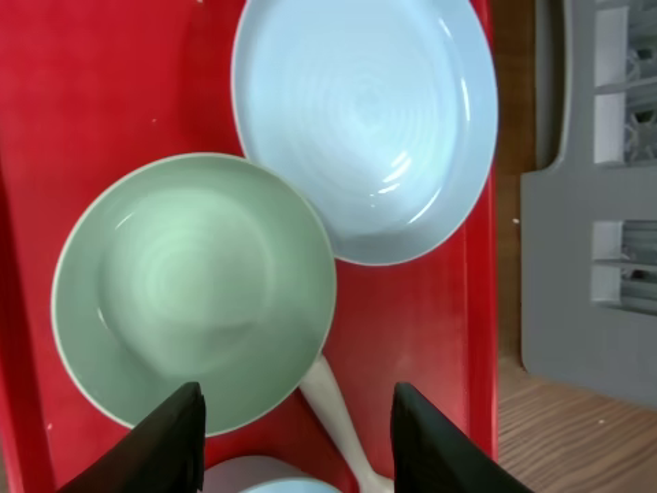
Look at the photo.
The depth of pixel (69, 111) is 189 mm.
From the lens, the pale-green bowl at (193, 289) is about 222 mm away.
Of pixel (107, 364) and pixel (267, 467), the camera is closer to pixel (107, 364).
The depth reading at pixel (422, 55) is 286 mm.
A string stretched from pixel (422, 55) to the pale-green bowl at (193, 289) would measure 203 mm.
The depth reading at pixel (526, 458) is 387 mm.
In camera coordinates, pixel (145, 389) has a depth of 198 mm.
